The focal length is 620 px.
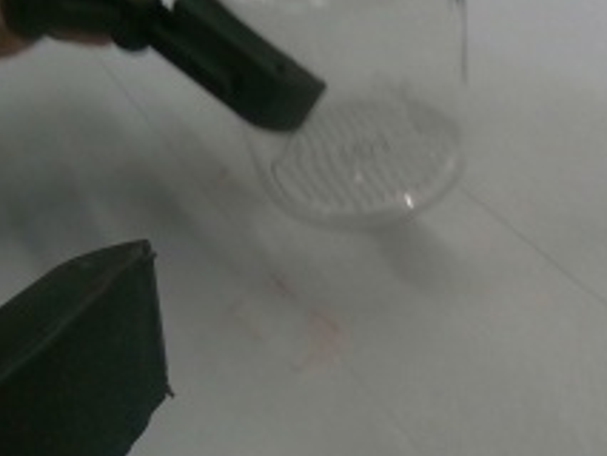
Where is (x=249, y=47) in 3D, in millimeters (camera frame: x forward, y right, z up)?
(151, -12, 43)

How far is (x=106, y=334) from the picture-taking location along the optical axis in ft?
0.260

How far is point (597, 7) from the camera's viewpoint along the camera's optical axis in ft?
1.159

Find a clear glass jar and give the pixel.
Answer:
(369, 98)

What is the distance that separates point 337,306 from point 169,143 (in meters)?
0.144

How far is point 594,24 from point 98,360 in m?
0.356

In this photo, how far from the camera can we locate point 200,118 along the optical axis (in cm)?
35.0

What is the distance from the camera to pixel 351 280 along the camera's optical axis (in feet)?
0.850

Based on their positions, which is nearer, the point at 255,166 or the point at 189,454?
the point at 189,454

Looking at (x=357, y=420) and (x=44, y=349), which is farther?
(x=357, y=420)

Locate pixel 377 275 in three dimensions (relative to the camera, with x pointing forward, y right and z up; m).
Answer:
(0.258, 0.031, -0.020)

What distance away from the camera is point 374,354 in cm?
23.4

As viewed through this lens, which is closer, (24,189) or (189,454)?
(189,454)

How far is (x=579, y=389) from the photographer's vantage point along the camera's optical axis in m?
0.206

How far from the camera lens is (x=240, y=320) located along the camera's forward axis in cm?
25.8

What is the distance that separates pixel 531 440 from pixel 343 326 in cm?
8.3

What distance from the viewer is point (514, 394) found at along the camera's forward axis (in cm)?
21.1
